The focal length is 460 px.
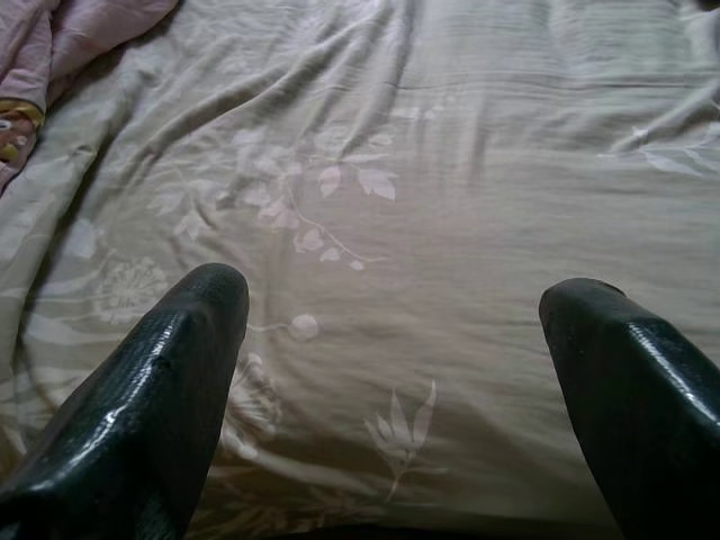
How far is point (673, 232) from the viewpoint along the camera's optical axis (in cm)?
33.8

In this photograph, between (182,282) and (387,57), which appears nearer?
(182,282)

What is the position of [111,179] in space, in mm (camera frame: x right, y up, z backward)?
(-227, 82, -409)

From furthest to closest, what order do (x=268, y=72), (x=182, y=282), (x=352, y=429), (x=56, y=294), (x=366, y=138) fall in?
(x=268, y=72)
(x=366, y=138)
(x=56, y=294)
(x=352, y=429)
(x=182, y=282)

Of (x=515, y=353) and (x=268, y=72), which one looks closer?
(x=515, y=353)

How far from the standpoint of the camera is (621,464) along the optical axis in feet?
0.24

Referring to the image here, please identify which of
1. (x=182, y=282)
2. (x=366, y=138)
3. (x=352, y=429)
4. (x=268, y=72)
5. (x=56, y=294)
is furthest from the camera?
(x=268, y=72)

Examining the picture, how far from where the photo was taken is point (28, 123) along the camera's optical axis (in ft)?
1.40

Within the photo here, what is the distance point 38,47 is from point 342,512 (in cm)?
50.7

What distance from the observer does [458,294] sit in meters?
0.33

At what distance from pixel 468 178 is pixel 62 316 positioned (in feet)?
1.11

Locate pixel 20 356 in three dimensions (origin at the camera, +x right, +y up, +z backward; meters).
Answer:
(-0.247, -0.063, -0.326)

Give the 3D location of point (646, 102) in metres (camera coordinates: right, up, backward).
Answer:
(0.265, 0.155, -0.417)

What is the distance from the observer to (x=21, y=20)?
436 mm

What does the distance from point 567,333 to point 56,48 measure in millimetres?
555

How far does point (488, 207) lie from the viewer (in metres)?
0.37

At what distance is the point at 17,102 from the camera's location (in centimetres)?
42.3

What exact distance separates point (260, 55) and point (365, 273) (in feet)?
0.99

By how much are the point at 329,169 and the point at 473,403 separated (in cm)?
23.0

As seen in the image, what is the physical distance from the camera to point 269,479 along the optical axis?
30.1 cm

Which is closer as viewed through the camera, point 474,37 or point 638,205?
point 638,205

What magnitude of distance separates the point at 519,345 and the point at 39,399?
1.081 feet

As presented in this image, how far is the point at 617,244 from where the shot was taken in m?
0.34
